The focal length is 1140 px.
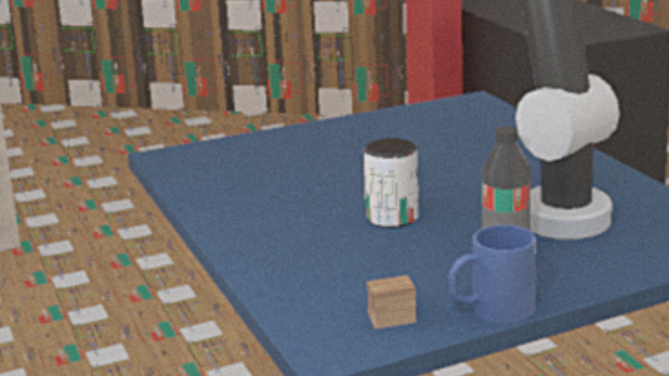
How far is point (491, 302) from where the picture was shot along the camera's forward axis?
1330 mm

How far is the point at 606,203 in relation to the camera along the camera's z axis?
61.17 inches

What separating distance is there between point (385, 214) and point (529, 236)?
29.6 cm

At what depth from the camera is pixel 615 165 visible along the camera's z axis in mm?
1779

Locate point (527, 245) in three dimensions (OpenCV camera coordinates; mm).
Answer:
(224, 67, 1311)

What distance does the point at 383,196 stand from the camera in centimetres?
158.4

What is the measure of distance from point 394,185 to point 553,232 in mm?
227

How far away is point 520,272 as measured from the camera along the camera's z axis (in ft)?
4.309

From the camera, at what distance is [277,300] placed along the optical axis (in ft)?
4.672

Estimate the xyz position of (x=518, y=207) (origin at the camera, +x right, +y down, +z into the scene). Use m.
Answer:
(0.236, 0.025, 1.453)

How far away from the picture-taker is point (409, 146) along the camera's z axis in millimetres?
1585

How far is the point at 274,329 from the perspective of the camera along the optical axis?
1357 millimetres

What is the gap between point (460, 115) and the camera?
2041mm

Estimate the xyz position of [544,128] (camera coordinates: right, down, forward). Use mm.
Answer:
(279, -78, 1499)
